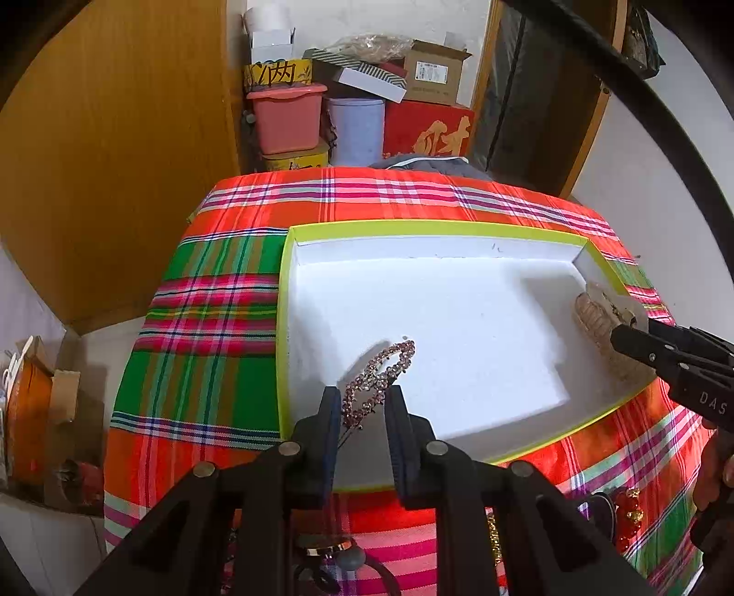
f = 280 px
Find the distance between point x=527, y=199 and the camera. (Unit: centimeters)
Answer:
29.8 cm
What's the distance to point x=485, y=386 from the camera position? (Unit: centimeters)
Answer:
14.6 cm
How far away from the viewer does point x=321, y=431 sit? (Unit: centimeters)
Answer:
8.5 cm
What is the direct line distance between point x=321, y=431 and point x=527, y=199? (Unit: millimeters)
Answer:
365 mm
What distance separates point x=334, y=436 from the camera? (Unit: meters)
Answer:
0.088 m
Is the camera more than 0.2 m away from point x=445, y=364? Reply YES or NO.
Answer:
NO
